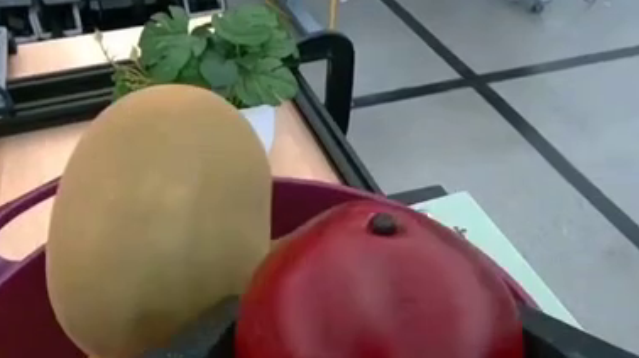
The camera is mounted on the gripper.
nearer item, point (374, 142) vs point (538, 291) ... Point (538, 291)
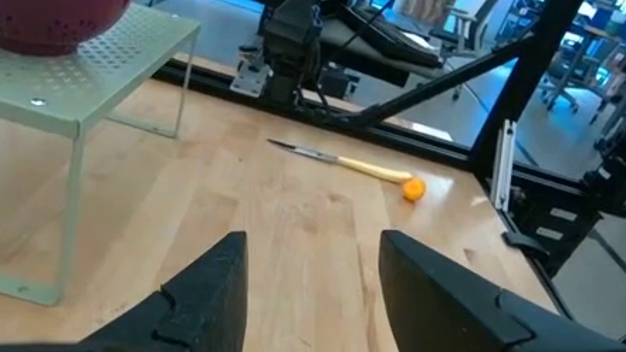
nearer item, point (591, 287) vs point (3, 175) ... Point (3, 175)
